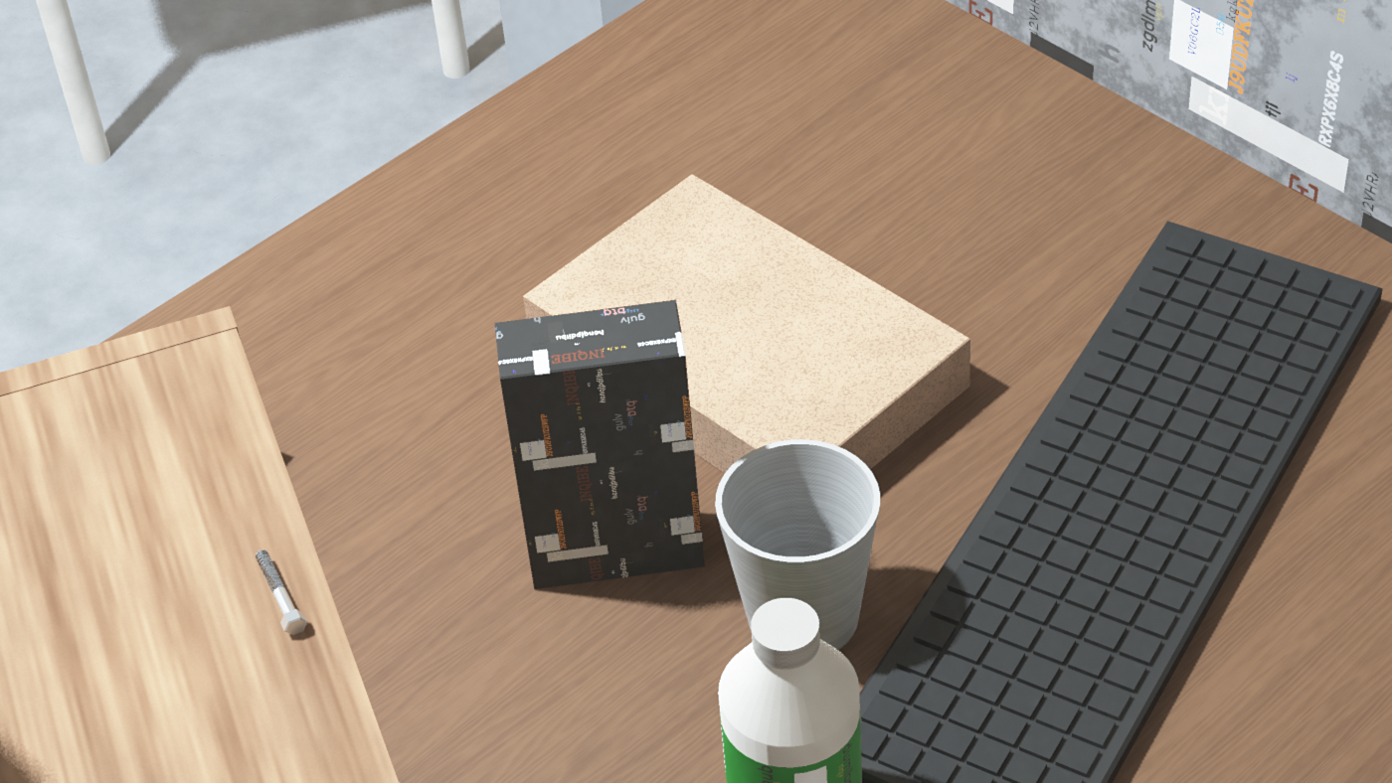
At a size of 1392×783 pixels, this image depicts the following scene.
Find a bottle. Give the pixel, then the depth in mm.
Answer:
(789, 704), 1167 mm

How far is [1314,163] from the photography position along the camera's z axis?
1542 mm

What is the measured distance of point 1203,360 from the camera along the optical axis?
1.452 m

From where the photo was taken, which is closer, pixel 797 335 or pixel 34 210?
pixel 797 335

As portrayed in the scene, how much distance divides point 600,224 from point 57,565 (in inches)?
25.56

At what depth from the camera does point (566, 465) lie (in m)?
1.321

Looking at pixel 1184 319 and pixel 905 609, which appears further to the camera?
pixel 1184 319

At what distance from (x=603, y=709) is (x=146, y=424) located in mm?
371

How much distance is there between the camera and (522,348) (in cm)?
128.6

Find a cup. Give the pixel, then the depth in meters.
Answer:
[800, 521], 1.355 meters

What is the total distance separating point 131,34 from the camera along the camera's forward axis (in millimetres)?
2840

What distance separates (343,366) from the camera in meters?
1.512

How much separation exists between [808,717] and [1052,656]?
0.192m

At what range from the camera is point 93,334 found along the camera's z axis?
2513 mm

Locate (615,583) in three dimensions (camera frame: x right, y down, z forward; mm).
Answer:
(-42, 101, 1385)

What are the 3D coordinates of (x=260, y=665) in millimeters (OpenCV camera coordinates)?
(-156, 98, 944)

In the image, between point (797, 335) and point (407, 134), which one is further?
point (407, 134)

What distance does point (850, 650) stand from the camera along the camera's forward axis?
1.345 meters

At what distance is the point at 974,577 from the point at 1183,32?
402 millimetres
